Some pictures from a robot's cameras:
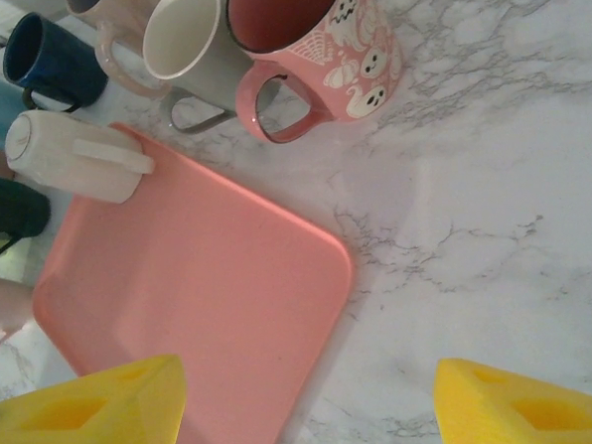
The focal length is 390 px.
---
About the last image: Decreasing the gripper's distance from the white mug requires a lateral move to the left.
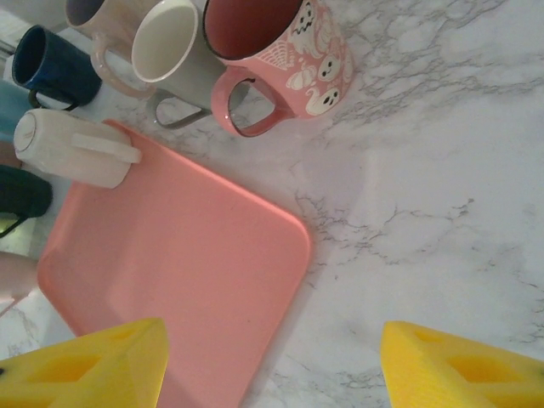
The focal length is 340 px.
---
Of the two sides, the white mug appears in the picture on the left.
